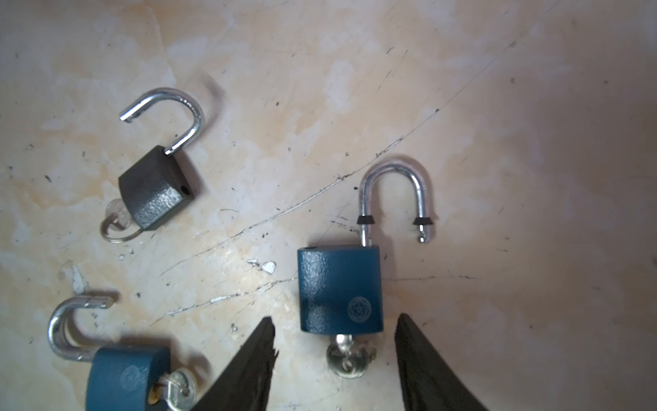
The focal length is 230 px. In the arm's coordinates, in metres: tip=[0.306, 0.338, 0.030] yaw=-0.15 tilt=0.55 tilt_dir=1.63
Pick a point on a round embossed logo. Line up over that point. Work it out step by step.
Round embossed logo: at (359, 310)
Where the gripper would land: (331, 327)
Offset right in the picture ~ 0.012 m
Offset up in the picture ~ 0.007 m
Picture right, in the arm's axes = (cos(yaw), sin(yaw)) = (cos(-0.15), sin(-0.15)) = (0.989, -0.149)
Picture up, in the arm's axes = (-sin(yaw), cos(yaw)) = (0.149, 0.989)
Move = offset right * picture right + offset up * picture up = 0.012 * (0.989, -0.149) + 0.007 * (0.149, 0.989) = (0.013, 0.005) m
New position = tip + move = (0.306, 0.338) + (0.013, 0.005) = (0.319, 0.343) m
Distance to move = sqrt(0.013**2 + 0.005**2) = 0.014 m
Lined up before the move (within 0.02 m)? 0.014 < 0.02, so yes
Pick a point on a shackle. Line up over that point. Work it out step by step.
Shackle: at (163, 93)
Where the gripper would land: (331, 327)
Offset right in the picture ~ -0.073 m
Offset up in the picture ~ 0.096 m
Picture right, in the arm's axes = (cos(yaw), sin(yaw)) = (cos(-0.15), sin(-0.15)) = (0.989, -0.149)
Picture up, in the arm's axes = (-sin(yaw), cos(yaw)) = (0.149, 0.989)
Move = offset right * picture right + offset up * picture up = -0.073 * (0.989, -0.149) + 0.096 * (0.149, 0.989) = (-0.058, 0.106) m
New position = tip + move = (0.306, 0.338) + (-0.058, 0.106) = (0.248, 0.444) m
Distance to move = sqrt((-0.058)**2 + 0.106**2) = 0.121 m
Lined up before the move (within 0.02 m)? 0.121 >= 0.02, so no
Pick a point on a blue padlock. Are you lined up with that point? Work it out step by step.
Blue padlock: at (131, 380)
Where the gripper would land: (331, 327)
Offset right in the picture ~ -0.099 m
Offset up in the picture ~ -0.029 m
Picture right, in the arm's axes = (cos(yaw), sin(yaw)) = (cos(-0.15), sin(-0.15)) = (0.989, -0.149)
Picture up, in the arm's axes = (-sin(yaw), cos(yaw)) = (0.149, 0.989)
Move = offset right * picture right + offset up * picture up = -0.099 * (0.989, -0.149) + (-0.029) * (0.149, 0.989) = (-0.102, -0.014) m
New position = tip + move = (0.306, 0.338) + (-0.102, -0.014) = (0.204, 0.324) m
Distance to move = sqrt((-0.102)**2 + (-0.014)**2) = 0.103 m
Lined up (within 0.02 m)? 0.103 >= 0.02, so no
